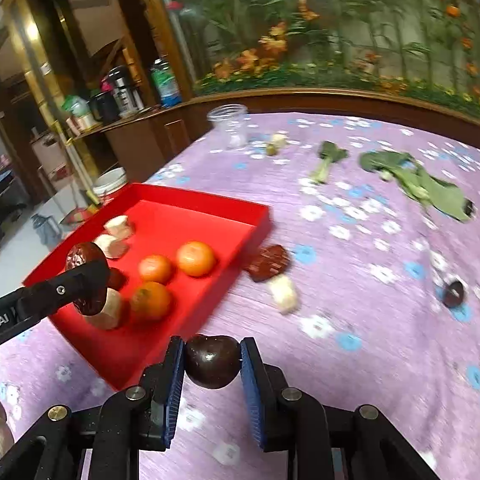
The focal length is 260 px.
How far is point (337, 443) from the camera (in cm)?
6.2
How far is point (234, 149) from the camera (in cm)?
49.2
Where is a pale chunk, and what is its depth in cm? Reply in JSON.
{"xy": [283, 294], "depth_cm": 20.2}
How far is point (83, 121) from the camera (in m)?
1.51
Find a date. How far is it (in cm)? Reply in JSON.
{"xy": [268, 262], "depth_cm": 23.8}
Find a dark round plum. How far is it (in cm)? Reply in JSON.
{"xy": [212, 359], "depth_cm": 10.9}
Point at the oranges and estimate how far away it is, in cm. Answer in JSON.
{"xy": [194, 258], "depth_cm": 25.2}
